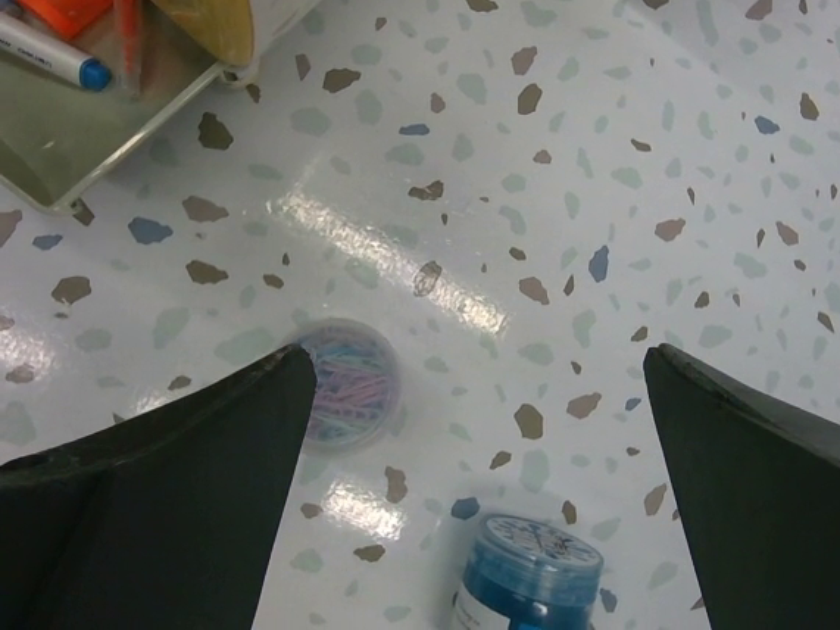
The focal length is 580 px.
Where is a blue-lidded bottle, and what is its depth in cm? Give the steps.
Pixel: (531, 574)
Edges: (465, 568), (593, 600)
Size in pixels = sqrt((593 - 465)^2 + (600 - 568)^2) = 132 px
Real size: about 6.1 cm
Distance from the camera = focal length * real size / size in pixels = 580 * 6.1 / 132 = 26.8 cm
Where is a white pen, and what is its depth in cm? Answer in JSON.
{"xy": [80, 66], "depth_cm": 22.9}
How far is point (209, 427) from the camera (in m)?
0.095
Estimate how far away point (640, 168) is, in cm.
35.0
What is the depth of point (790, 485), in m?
0.081
